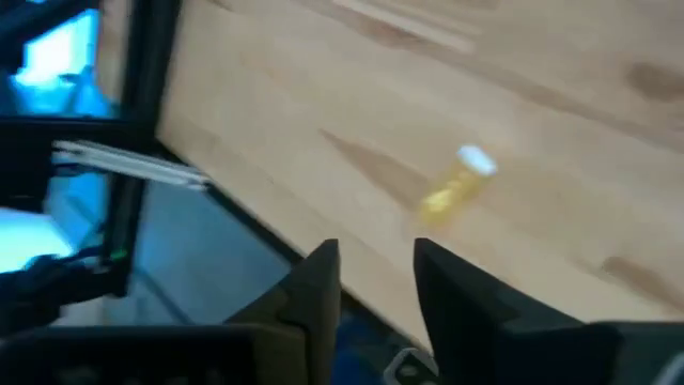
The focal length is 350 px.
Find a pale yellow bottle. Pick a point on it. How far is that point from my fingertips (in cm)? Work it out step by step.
Where the fingertips would meet: at (382, 252), depth ≈ 10.9 cm
Pale yellow bottle: at (473, 167), depth ≈ 25.5 cm
Ahead = object depth - fingertip depth = 25.5 - 10.9 = 14.6 cm
Right of the fingertips ≈ 8.2 cm
Down from the fingertips ≈ -3.8 cm
Straight-line distance = √(ahead² + right² + down²) = √(14.6² + 8.2² + (-3.8)²) = 17.2 cm
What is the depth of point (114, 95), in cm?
47.5
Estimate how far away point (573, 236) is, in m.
0.23
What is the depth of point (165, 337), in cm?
3.5
